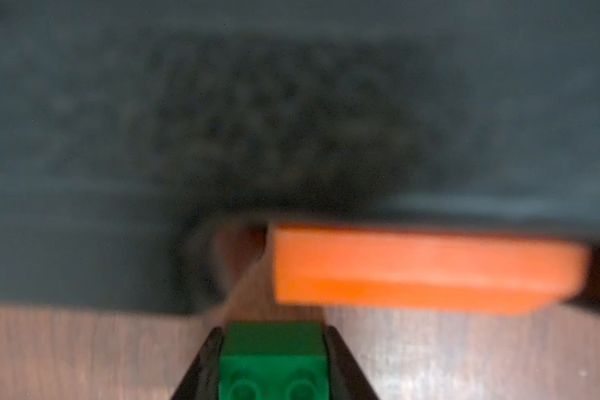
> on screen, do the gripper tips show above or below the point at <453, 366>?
The gripper tips appear above the point at <453, 366> in the photo.
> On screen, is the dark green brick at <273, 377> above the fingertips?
No.
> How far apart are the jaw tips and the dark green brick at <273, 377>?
1.5 cm away.
